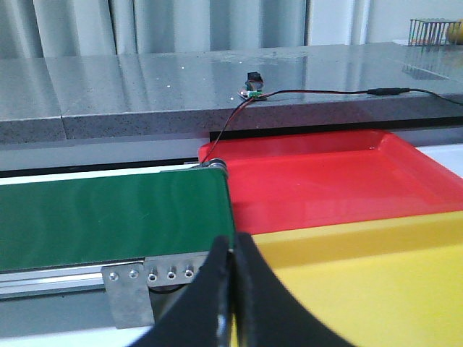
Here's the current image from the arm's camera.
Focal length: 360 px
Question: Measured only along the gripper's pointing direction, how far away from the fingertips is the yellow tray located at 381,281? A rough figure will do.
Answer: About 19 cm

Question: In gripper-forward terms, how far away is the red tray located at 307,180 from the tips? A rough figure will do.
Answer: About 39 cm

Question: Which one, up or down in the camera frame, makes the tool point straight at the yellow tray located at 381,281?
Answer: Down

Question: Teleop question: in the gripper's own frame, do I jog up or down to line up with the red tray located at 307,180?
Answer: Down

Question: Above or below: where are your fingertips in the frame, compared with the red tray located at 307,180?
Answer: Below

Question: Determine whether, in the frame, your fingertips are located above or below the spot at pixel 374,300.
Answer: Above

